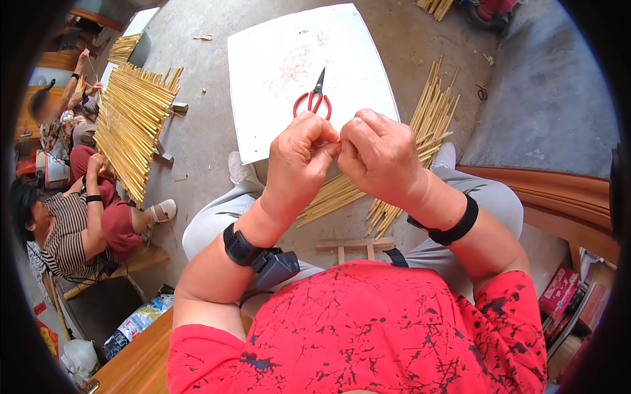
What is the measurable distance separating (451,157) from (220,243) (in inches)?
29.37

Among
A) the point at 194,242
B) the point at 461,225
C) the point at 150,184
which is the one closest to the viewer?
the point at 461,225

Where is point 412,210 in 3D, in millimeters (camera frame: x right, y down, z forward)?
(109, 18, 211)

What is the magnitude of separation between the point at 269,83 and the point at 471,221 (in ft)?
1.688

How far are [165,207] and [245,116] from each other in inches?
25.87

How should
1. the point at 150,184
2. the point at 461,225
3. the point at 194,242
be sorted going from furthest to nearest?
the point at 150,184
the point at 194,242
the point at 461,225

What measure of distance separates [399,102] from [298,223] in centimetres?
60.2

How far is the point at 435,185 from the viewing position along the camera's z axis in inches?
7.98

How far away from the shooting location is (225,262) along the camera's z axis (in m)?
0.220

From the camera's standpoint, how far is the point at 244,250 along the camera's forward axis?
21.5 centimetres

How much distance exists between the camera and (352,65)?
1.402ft

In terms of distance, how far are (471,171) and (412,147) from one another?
0.519 m

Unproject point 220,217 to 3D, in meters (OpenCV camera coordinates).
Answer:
(-0.168, 0.041, 0.323)

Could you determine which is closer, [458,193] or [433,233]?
[458,193]

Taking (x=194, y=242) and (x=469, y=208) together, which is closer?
(x=469, y=208)

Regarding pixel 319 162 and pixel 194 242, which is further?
pixel 194 242

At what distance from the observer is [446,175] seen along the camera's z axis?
1.606ft

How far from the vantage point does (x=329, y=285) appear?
236 millimetres

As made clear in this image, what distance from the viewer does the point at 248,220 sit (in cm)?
22.2

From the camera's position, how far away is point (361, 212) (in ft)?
2.362

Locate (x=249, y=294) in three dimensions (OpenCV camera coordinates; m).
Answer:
(-0.116, 0.171, 0.301)

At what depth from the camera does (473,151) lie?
1.869 ft

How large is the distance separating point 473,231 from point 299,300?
0.227 m
